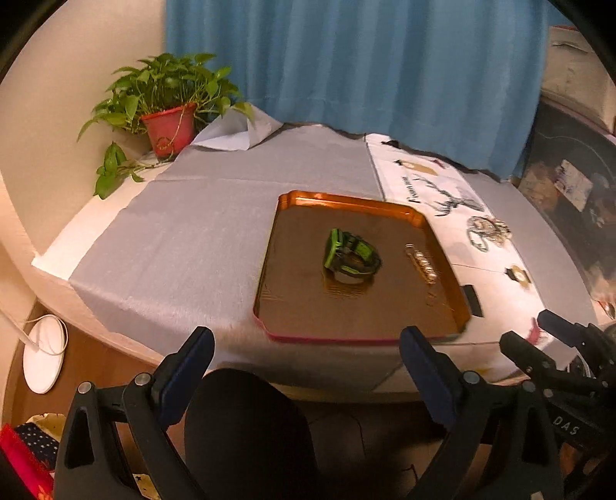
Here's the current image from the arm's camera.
### From this vantage point, how far off is the point at [503, 191] (centimetres)? Return JSON.
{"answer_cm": 60.5}

### the camera and the point at [499, 181] less than 50 cm apart? Return JSON.
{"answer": false}

### The point at [302, 104]: more than 100 cm from the lens or not? Return JSON.
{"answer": false}

### Which one is less deep in the scene, the point at [239, 345] or the point at [258, 119]? Return JSON.
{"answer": "point at [239, 345]"}

### Looking at this photo, what's the depth of the point at [207, 254] (centimetres)? Return JSON.
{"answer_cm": 30.0}

### What's the range from the camera to the point at [469, 358] (centimetres)? Return JSON.
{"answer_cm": 23.8}

